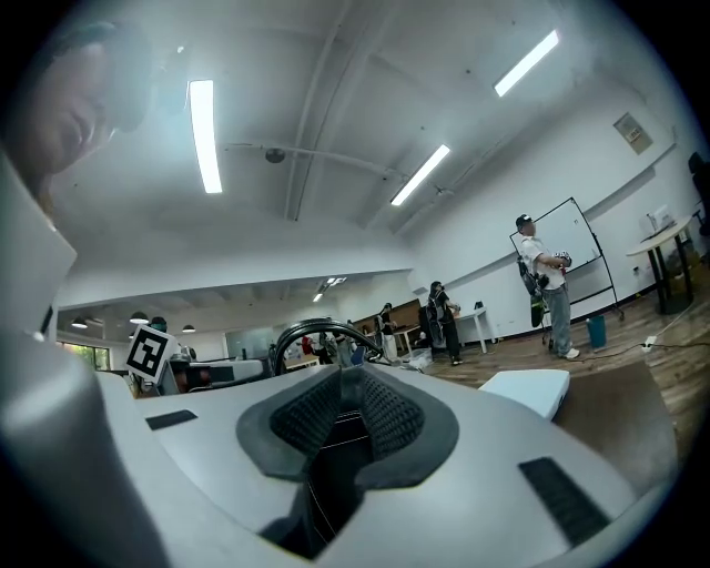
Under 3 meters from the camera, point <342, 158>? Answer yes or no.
yes
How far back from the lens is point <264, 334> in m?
roughly 5.49 meters
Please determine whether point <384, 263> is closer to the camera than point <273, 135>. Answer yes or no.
no
